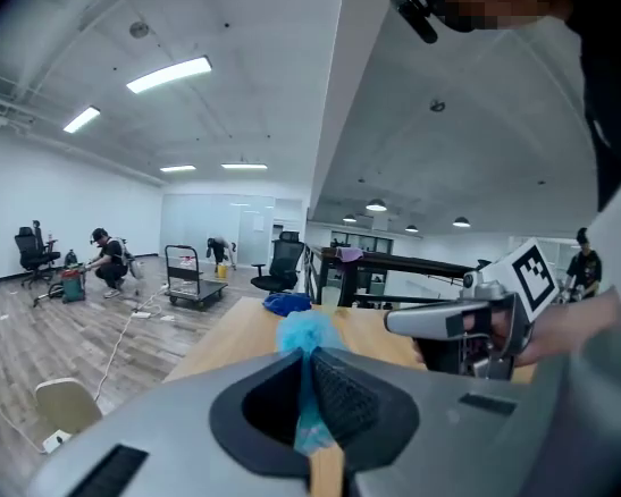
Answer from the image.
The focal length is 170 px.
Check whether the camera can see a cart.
Yes
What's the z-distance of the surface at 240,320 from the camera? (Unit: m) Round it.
0.5 meters
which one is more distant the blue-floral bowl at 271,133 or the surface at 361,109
I can't answer that: there isn't a blue-floral bowl in the photo.
